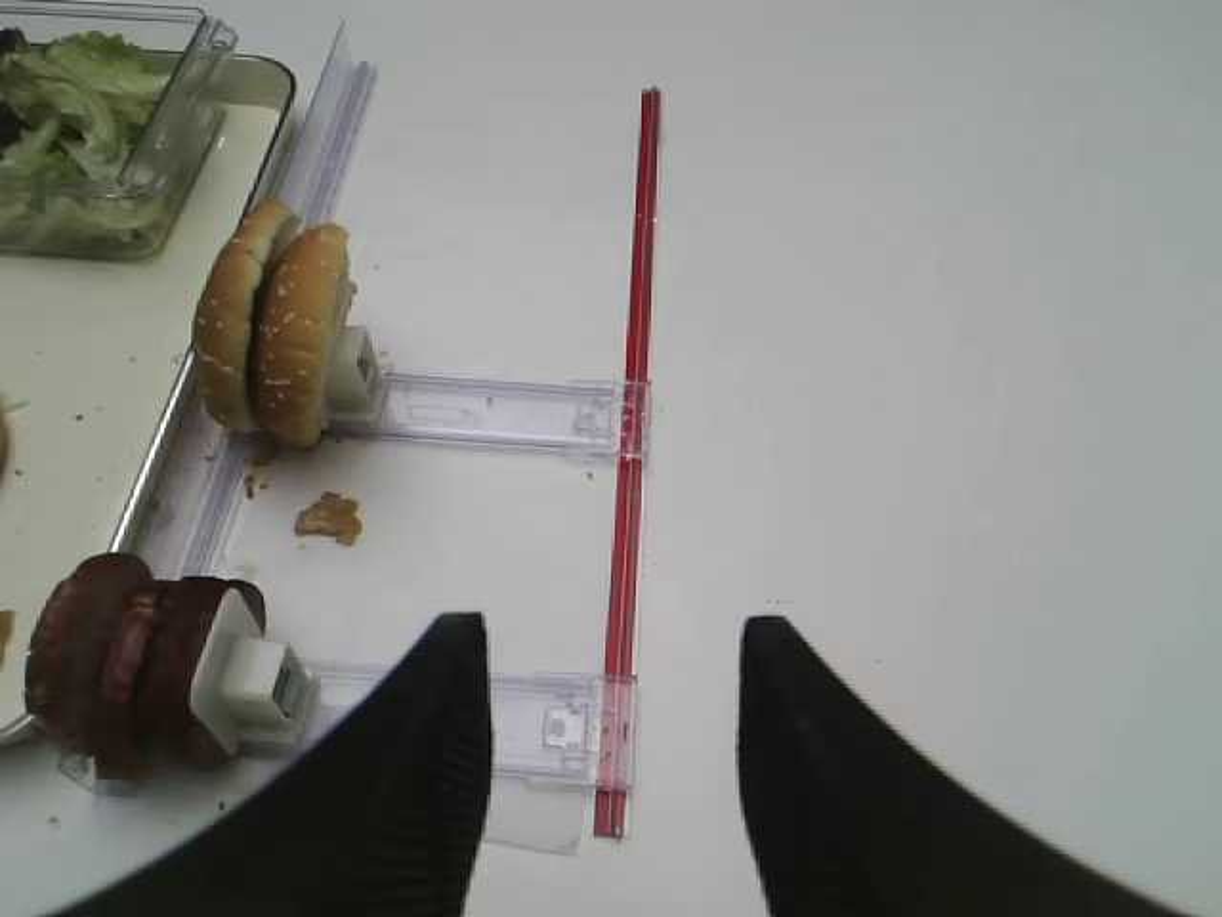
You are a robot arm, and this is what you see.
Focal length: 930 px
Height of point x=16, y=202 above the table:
1 inch.
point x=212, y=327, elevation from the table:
3 inches.
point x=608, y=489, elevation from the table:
0 inches.
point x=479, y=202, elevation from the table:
0 inches.
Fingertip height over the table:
9 inches.
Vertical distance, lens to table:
13 inches.
